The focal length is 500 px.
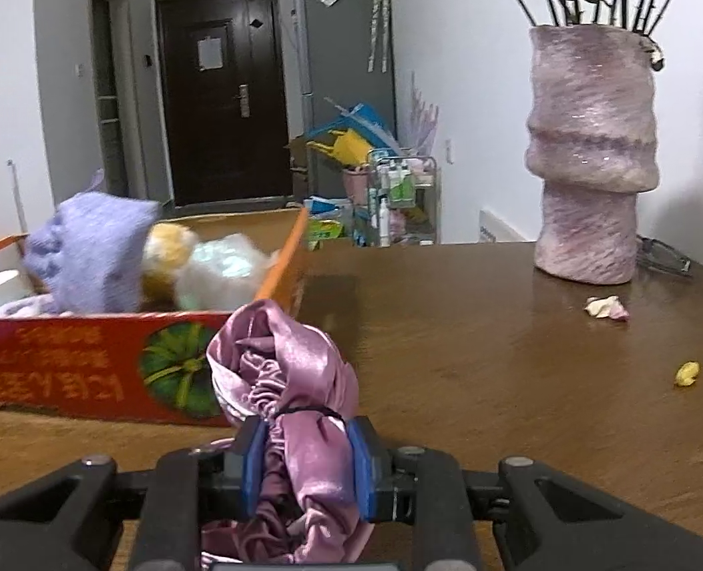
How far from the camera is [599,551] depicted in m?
0.056

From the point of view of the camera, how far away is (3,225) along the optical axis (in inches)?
94.63

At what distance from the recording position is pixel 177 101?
14.103 ft

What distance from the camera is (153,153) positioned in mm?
4103

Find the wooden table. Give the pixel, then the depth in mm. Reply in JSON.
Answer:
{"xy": [507, 350], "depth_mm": 330}

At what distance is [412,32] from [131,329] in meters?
2.309

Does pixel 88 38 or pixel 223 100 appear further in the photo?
pixel 223 100

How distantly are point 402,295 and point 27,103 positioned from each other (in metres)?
2.723

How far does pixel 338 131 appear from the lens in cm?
265.4

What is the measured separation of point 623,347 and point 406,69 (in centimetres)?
232.6

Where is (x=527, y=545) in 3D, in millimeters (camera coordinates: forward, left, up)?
(68, -29, -41)

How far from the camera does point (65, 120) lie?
8.286ft

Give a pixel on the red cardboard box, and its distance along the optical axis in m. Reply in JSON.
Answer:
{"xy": [39, 373], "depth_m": 0.246}

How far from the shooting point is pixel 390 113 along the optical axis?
2.850 metres

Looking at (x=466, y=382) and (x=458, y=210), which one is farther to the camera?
(x=458, y=210)

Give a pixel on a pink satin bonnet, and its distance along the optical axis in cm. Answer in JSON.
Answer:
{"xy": [286, 363], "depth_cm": 14.9}

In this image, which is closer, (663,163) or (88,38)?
(663,163)

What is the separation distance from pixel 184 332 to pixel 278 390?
0.104 meters

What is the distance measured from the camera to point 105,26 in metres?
3.225

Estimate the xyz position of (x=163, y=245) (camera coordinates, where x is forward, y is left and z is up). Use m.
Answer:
(0.317, 0.126, 0.028)
